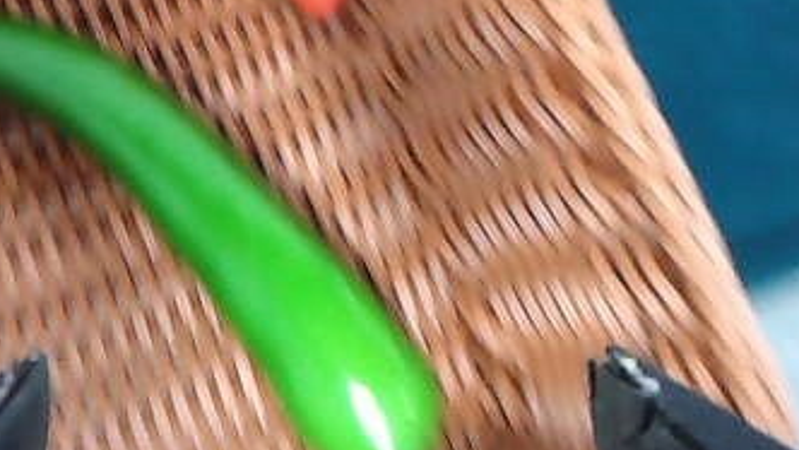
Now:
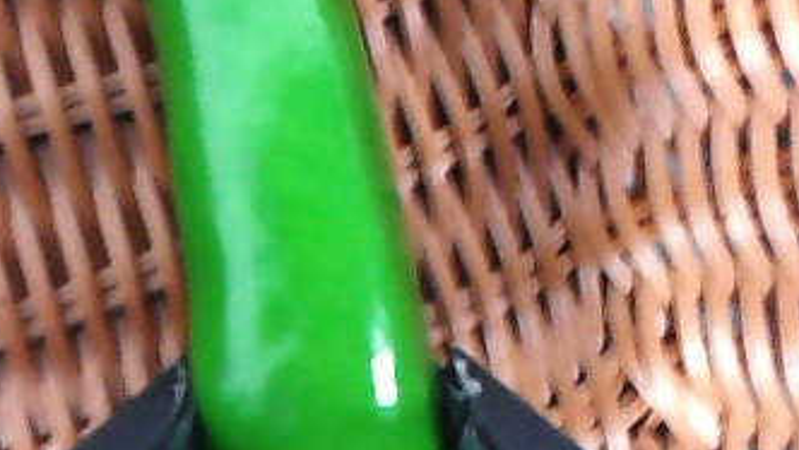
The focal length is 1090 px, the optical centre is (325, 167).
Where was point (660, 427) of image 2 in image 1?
[488, 355]
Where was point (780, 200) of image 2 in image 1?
[524, 203]
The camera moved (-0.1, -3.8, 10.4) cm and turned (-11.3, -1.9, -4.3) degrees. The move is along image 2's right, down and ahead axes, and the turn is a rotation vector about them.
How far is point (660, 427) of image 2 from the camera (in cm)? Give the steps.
In image 1: (488, 355)
Lens distortion: small
With the camera's turn undone = (488, 355) rotated by (11.3, 1.9, 4.3) degrees = (516, 152)
Disparity in y = 152 − 427 = -275 px
Pixels from centre = 152 − 167 = -15 px
Depth = (focal length × move down − pixels from centre × move ahead) / disparity = (1090 × (-3.8) − (-15) × 10.4) / (-275) = (-4142 − (-156)) / (-275) = -3986 / (-275) = 14.5 cm
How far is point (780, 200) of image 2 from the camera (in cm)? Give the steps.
In image 1: (524, 203)
Lens distortion: small
With the camera's turn undone = (524, 203) rotated by (11.3, 1.9, 4.3) degrees = (569, 3)
Disparity in x = 569 − 780 = -211 px
Pixels from centre = 569 − 325 = 244 px
Depth = (focal length × move right − pixels from centre × move ahead) / disparity = (1090 × (-0.1) − 244 × 10.4) / (-211) = (-109 − 2537.6) / (-211) = -2646.6 / (-211) = 12.5 cm
